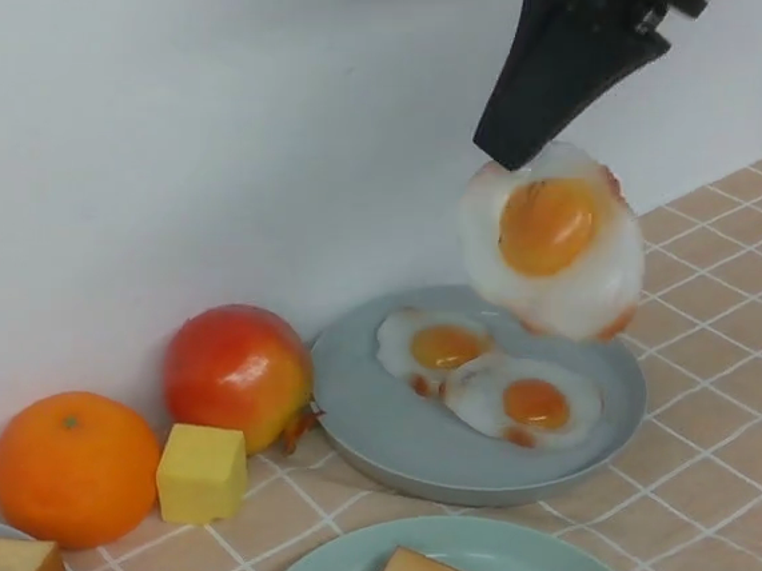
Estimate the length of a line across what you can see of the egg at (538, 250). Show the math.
Physical size: about 7.1 cm
Endpoints: (465, 267), (638, 227)
Size in pixels = sqrt((638 - 465)^2 + (267 - 227)^2) = 178 px
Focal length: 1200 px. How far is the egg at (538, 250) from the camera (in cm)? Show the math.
Distance from the camera = focal length * physical size / size in pixels = 1200 * 7.1 / 178 = 47.9 cm
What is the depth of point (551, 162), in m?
0.478
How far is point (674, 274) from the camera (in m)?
0.842
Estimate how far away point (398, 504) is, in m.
0.627
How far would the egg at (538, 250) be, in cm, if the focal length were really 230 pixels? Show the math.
Distance from the camera = focal length * physical size / size in pixels = 230 * 7.1 / 178 = 9.2 cm
